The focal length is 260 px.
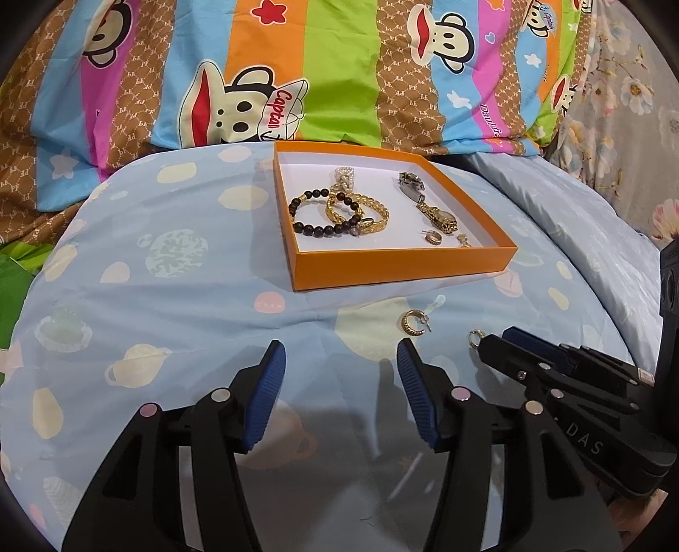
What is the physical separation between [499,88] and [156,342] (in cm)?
88.0

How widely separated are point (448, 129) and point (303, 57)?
309 mm

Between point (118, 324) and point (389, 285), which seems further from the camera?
point (389, 285)

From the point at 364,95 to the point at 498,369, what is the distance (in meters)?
0.466

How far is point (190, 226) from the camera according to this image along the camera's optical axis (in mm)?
189

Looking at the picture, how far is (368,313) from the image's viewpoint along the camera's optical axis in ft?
0.531

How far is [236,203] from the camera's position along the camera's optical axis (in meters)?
0.220

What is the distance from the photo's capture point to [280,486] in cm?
8.7

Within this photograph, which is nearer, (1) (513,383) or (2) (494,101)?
(1) (513,383)

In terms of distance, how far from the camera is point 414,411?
0.087 metres

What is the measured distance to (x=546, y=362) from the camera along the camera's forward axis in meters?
0.098

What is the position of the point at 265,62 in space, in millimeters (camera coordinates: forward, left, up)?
(307, 120, 349)

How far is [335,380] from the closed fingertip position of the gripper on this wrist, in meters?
0.020

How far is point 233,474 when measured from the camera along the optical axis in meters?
0.046

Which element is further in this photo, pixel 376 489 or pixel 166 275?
pixel 166 275

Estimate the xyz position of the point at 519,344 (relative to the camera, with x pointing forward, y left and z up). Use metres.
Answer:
(0.140, -0.121, -0.046)

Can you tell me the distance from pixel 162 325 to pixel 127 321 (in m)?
0.027

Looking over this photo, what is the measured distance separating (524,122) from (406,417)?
833mm

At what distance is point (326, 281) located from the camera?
166 mm

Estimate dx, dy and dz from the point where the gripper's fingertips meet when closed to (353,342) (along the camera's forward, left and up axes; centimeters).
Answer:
(1.7, -0.8, -0.4)

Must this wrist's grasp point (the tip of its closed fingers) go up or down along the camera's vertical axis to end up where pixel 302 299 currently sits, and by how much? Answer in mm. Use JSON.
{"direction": "up", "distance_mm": 20}

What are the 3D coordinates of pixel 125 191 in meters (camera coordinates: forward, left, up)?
(0.212, 0.246, 0.097)

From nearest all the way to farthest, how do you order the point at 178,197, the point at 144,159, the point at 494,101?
the point at 178,197 → the point at 144,159 → the point at 494,101

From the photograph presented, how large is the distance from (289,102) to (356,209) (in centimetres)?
28.6

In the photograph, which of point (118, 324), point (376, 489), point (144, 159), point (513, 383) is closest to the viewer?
point (376, 489)

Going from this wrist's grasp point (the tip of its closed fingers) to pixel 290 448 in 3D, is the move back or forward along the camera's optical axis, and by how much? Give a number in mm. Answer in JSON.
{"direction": "back", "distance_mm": 29}

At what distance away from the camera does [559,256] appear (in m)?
0.287
